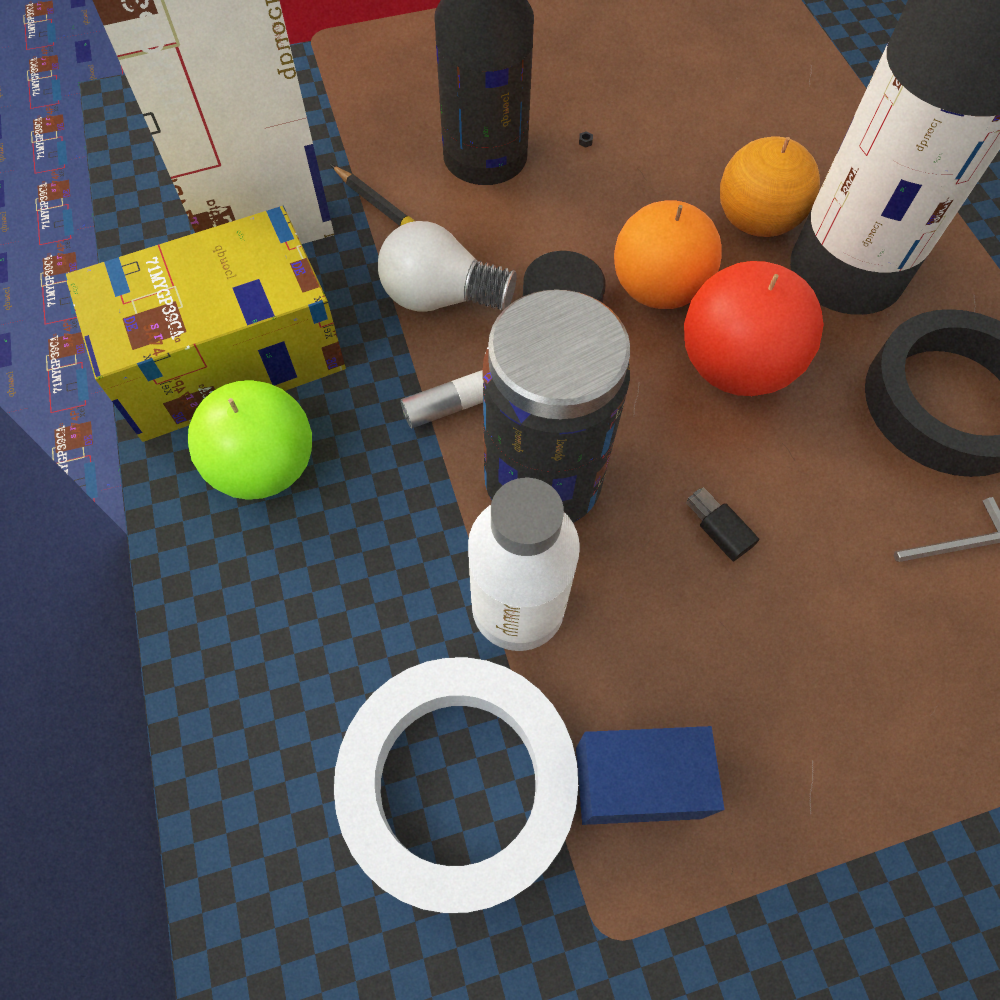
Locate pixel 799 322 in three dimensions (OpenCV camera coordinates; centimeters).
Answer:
(16.3, -9.7, 44.9)

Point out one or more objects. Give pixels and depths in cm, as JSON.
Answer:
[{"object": "battery", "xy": [443, 400], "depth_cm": 48.3}]

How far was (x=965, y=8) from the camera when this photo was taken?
1.206 feet

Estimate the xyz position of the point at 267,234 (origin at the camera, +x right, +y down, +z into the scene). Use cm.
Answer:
(-13.3, -15.2, 47.3)

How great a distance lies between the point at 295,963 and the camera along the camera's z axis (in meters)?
0.371

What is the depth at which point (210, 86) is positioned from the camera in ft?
1.440

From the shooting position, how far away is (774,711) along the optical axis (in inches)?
16.63

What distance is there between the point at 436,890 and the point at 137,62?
42.3 centimetres

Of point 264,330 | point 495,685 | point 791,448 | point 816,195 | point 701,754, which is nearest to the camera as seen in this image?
point 701,754

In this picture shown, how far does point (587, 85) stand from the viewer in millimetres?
628

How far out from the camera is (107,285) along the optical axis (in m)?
0.456

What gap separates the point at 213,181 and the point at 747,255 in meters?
0.343

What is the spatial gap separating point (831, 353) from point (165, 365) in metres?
0.396

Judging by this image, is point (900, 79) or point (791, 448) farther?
point (791, 448)

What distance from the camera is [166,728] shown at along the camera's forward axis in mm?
416

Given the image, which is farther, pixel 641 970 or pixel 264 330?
pixel 264 330

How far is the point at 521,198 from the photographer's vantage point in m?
0.576

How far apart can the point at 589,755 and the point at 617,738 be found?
15 mm
